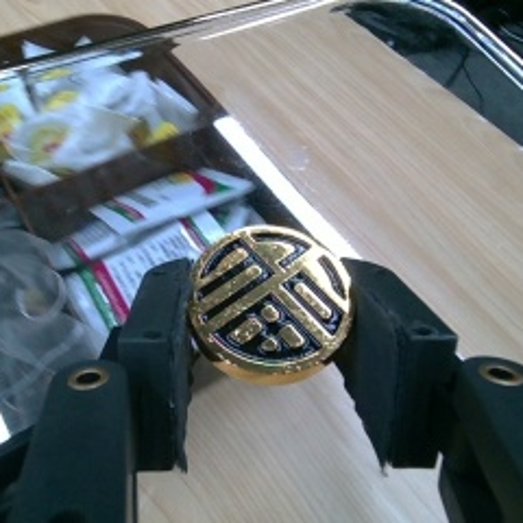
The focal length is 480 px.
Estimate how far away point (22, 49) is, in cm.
31.5
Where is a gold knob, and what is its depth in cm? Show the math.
Pixel: (271, 303)
Endpoints: (271, 227), (271, 382)
Size in the image = 382 - 227 = 155 px
Physical size ≈ 3.1 cm
Depth = focal length · physical size / size in the image = 480 · 3.1 / 155 = 9.6 cm
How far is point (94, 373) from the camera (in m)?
0.07
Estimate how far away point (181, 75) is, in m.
0.30
